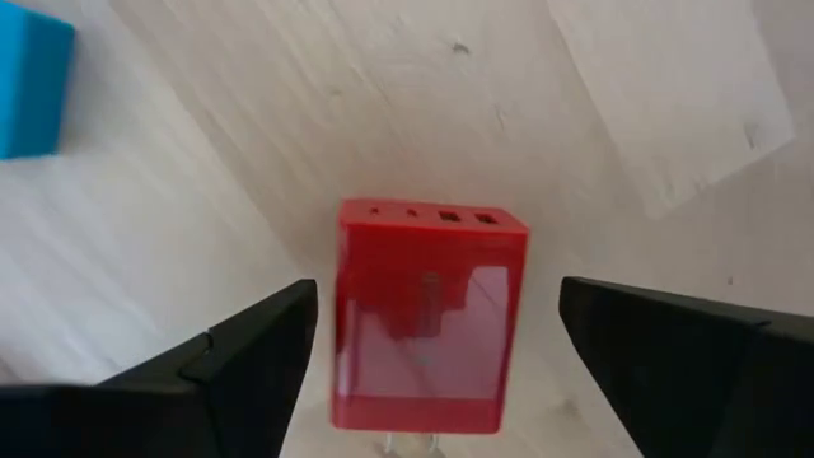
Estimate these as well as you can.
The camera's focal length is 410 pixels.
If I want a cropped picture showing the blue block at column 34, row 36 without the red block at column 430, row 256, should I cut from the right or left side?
right
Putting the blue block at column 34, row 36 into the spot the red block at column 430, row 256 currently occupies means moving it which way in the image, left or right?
right
